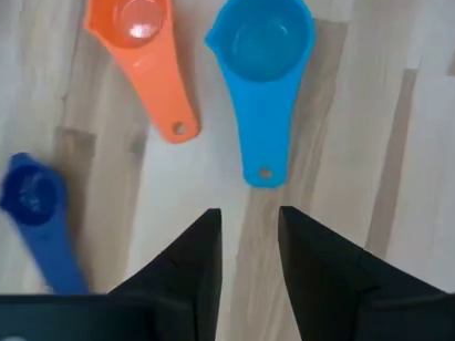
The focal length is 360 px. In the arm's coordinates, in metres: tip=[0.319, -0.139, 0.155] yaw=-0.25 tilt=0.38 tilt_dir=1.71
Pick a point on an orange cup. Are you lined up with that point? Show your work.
Orange cup: at (130, 7)
Spot straight below the gripper: (262, 188)
Gap right in the picture ≈ -0.102 m
Gap up in the picture ≈ 0.139 m
Picture right, in the arm's axes = (cos(yaw), sin(yaw)) = (cos(-0.25), sin(-0.25)) = (0.969, -0.247)
Picture up, in the arm's axes = (-sin(yaw), cos(yaw)) = (0.247, 0.969)
Move = gap right × picture right + gap up × picture up = -0.102 × (0.969, -0.247) + 0.139 × (0.247, 0.969) = (-0.065, 0.160) m
Goal = tip + move = (0.319, -0.139) + (-0.065, 0.160) = (0.254, 0.021) m
Length of the move = √((-0.065)² + 0.160²) = 0.173 m
Lined up (within 0.02 m)? 0.173 ≥ 0.02, so no
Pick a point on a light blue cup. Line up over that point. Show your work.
Light blue cup: at (260, 37)
Spot straight below the gripper: (262, 188)
Gap right in the picture ≈ -0.001 m
Gap up in the picture ≈ 0.110 m
Picture right, in the arm's axes = (cos(yaw), sin(yaw)) = (cos(-0.25), sin(-0.25)) = (0.969, -0.247)
Picture up, in the arm's axes = (-sin(yaw), cos(yaw)) = (0.247, 0.969)
Move = gap right × picture right + gap up × picture up = -0.001 × (0.969, -0.247) + 0.110 × (0.247, 0.969) = (0.026, 0.107) m
Goal = tip + move = (0.319, -0.139) + (0.026, 0.107) = (0.345, -0.032) m
Length of the move = √(0.026² + 0.107²) = 0.110 m
Lined up to begin with (within 0.02 m)? 0.110 ≥ 0.02, so no
